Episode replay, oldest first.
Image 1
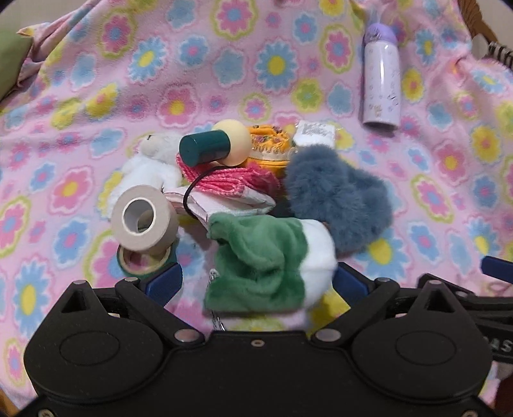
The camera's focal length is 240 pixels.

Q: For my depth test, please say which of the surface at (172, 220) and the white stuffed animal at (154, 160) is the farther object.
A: the white stuffed animal at (154, 160)
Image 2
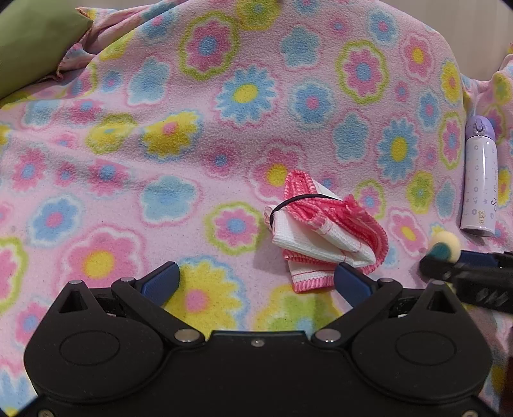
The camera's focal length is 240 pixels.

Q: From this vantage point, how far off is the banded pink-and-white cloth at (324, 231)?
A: 5.2 inches
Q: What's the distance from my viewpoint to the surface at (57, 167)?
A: 6.2 inches
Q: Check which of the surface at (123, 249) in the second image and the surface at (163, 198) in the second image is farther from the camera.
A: the surface at (163, 198) in the second image
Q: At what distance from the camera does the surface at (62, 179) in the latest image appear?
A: 6.2 inches
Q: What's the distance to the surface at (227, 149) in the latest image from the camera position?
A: 8.7 inches
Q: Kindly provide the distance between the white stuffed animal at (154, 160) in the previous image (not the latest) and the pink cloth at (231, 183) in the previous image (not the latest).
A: 3.8 inches
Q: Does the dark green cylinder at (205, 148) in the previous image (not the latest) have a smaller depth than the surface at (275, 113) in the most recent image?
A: yes
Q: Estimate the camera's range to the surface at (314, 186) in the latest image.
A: 6.6 inches
